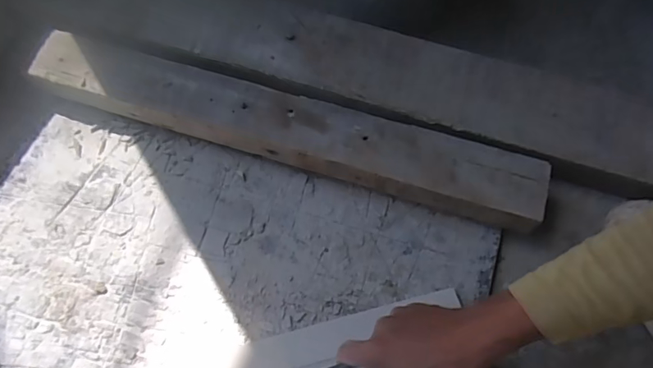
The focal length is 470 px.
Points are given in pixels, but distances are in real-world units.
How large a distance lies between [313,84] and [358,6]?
0.159 meters

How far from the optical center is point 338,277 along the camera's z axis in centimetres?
53.0

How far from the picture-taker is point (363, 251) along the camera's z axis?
0.544 m

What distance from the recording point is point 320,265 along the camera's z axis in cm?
53.6

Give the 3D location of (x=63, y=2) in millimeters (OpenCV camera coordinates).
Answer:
(-383, -264, 677)

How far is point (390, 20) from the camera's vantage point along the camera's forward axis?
2.233 feet

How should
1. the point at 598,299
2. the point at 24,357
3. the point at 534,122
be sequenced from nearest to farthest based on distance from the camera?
1. the point at 598,299
2. the point at 24,357
3. the point at 534,122

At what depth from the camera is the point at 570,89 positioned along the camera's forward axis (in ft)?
1.924

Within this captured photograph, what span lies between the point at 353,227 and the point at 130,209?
27.2 centimetres

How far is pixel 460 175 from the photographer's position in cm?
51.9

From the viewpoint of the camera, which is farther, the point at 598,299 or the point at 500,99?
the point at 500,99

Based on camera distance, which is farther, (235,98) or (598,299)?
(235,98)

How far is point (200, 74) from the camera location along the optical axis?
59.0 cm

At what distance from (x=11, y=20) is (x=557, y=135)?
77.2cm

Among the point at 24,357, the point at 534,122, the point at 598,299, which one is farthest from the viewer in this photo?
the point at 534,122

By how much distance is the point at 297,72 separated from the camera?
0.597 m

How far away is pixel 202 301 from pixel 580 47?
2.149 feet

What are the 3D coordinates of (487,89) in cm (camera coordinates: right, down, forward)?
(19.8, -11.5, 57.1)

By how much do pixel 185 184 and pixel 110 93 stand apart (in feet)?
0.485

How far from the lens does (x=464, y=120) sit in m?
0.565

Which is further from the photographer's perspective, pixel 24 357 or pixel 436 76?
pixel 436 76

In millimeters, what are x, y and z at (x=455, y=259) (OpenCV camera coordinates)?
(150, 87, 539)

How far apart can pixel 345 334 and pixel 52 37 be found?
53.1cm
